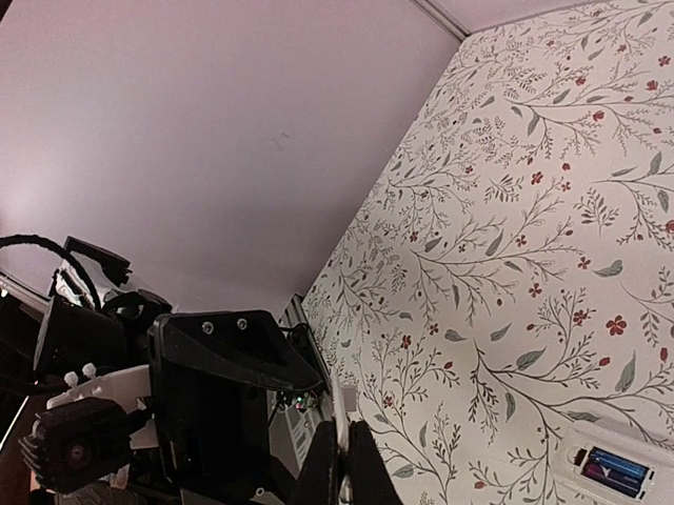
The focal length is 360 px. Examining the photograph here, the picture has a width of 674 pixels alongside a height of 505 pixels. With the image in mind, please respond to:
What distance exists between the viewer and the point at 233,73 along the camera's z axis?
2.073ft

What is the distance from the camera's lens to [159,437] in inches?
6.64

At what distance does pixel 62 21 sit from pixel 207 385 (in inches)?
31.52

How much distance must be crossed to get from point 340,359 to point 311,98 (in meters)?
0.504

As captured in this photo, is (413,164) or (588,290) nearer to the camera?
(588,290)

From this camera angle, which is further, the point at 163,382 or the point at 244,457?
the point at 244,457

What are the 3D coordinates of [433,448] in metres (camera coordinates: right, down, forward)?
(0.094, 0.197, 0.313)

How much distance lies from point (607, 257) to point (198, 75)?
0.716 m

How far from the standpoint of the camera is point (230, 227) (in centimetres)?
73.3

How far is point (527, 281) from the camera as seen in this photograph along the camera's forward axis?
316 mm

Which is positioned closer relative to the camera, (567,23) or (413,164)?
(567,23)

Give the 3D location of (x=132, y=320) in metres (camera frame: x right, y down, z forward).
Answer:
(-0.175, 0.059, 0.266)

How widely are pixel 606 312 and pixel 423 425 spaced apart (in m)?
0.212

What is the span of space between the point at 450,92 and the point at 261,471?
673mm

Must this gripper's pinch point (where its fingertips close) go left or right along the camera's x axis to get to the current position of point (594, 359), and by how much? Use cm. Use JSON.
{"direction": "right", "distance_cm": 19.7}

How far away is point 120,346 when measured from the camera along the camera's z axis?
0.213 metres

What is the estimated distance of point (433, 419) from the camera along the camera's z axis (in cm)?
33.3

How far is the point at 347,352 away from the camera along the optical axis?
52.8 cm

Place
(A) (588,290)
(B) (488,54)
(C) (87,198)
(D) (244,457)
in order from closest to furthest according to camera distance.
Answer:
(D) (244,457)
(A) (588,290)
(B) (488,54)
(C) (87,198)

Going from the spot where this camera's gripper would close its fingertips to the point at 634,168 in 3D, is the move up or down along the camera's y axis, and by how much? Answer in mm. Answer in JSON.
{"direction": "up", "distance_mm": 128}

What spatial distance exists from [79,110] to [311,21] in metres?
0.513

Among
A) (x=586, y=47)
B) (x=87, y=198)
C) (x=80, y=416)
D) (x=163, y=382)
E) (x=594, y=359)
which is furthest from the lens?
(x=87, y=198)

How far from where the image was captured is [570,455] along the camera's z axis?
0.185 meters

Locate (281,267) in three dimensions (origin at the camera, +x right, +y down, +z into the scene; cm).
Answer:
(-12.7, 3.7, 78.8)

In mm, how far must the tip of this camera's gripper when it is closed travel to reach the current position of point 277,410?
593

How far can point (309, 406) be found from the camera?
0.521 meters

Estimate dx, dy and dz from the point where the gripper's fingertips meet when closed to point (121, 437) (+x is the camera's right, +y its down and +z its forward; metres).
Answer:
(-0.109, 0.040, 0.047)
